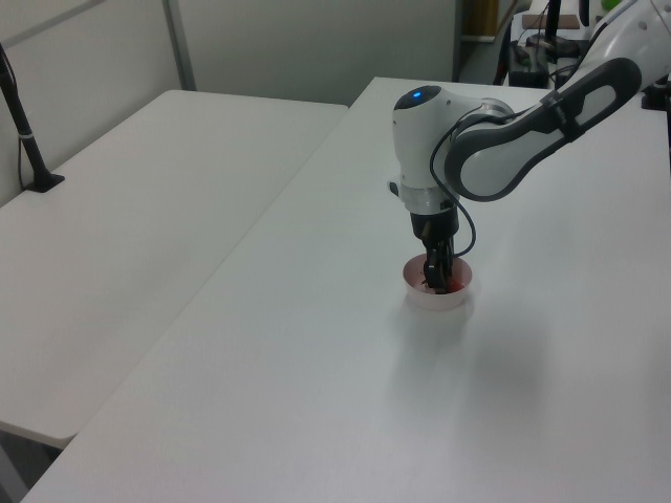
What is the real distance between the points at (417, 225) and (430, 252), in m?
0.05
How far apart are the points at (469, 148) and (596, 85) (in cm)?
16.5
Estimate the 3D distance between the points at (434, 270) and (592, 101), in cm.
34.5
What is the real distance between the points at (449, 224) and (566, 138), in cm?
24.3
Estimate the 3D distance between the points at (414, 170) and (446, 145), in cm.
5.8
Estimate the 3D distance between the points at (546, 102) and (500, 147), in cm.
7.7
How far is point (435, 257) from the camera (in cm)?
100.8
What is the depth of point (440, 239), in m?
1.00
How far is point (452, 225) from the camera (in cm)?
99.3
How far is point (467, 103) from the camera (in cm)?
89.5
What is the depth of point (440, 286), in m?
1.03
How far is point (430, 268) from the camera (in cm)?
99.8
